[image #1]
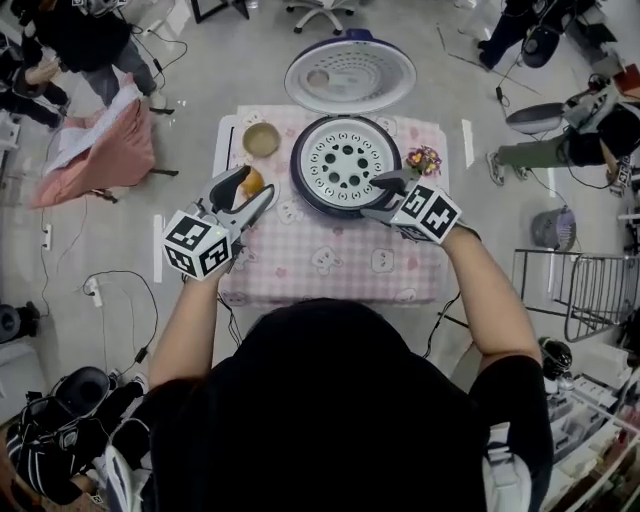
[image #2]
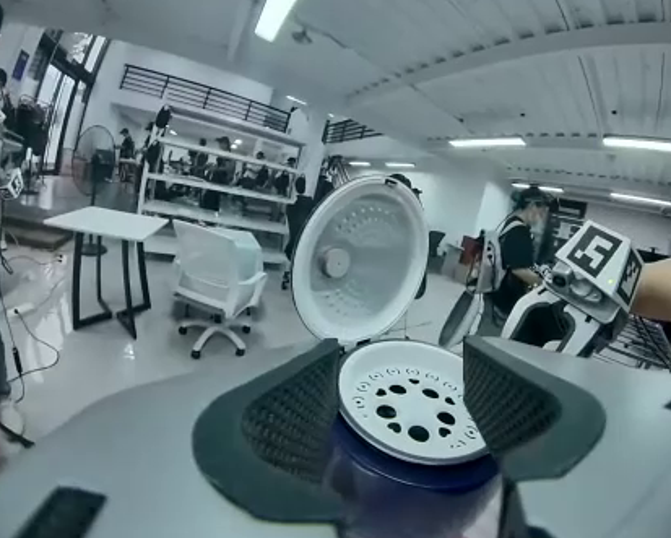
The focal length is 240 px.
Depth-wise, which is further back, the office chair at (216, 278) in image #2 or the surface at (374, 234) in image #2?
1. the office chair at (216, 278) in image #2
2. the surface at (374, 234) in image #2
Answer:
1.
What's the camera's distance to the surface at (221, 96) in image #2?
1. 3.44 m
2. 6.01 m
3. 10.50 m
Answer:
2.
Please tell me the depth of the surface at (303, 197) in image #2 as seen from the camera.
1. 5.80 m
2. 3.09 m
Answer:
2.
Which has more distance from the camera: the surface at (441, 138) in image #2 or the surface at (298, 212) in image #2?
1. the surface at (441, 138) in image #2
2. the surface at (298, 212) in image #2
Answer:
1.
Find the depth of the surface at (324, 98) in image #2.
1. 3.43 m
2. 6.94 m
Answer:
1.
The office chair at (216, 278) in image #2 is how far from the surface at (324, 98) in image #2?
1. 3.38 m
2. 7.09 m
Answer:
1.
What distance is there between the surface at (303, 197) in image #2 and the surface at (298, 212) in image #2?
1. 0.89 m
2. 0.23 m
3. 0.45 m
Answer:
2.
